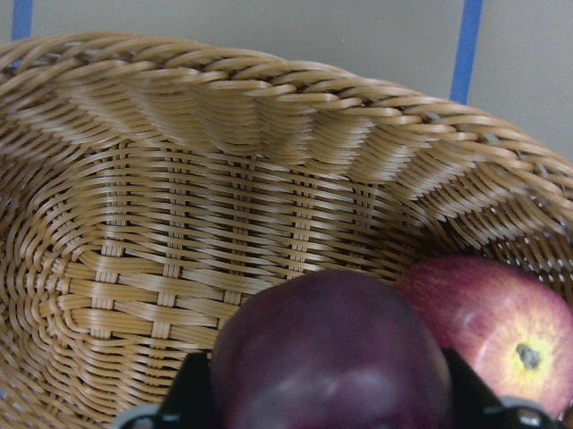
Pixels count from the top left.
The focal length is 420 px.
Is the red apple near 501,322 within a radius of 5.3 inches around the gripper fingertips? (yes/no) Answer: Yes.
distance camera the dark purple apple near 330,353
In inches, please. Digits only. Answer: 4.4
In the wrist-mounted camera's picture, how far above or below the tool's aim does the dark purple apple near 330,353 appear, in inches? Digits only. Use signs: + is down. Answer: -1.0
